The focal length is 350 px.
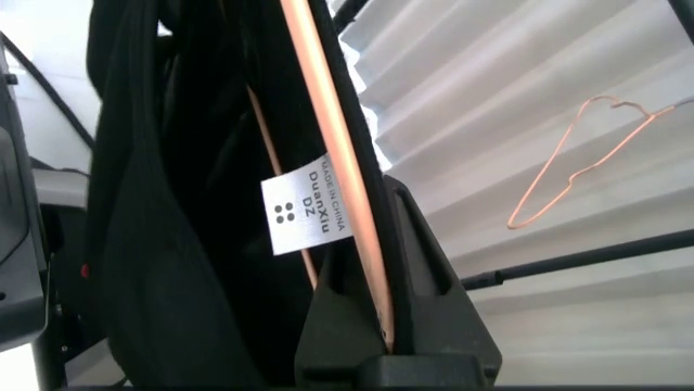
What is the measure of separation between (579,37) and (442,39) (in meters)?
0.481

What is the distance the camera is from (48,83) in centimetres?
94.5

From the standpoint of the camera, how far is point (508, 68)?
1.144 metres

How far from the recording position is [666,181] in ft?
2.803

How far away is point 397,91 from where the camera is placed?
1.552 meters

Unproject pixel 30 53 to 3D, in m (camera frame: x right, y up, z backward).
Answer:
(-0.852, 0.386, -0.941)

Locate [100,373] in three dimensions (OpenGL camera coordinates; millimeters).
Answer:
(-496, -365, -705)

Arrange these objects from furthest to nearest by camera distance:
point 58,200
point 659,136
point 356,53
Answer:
point 356,53 → point 659,136 → point 58,200

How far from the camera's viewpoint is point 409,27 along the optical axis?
1.454 m

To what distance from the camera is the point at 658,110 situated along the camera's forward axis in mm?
855

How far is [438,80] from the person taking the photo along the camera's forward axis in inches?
53.91

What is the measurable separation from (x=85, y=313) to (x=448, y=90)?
4.227 ft

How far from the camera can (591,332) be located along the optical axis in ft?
3.293

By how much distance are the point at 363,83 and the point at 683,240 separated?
1.425m

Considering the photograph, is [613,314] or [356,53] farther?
[356,53]

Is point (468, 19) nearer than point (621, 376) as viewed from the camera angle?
No

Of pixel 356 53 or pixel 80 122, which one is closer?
pixel 80 122

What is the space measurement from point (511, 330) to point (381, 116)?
1.032m

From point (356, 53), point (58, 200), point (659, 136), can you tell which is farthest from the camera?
point (356, 53)

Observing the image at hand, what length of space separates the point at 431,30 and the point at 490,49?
0.276 m

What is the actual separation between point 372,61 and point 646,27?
102.3cm

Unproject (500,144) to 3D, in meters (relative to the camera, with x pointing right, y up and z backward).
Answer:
(0.539, 0.170, -1.184)

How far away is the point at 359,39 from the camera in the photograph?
170.8 cm
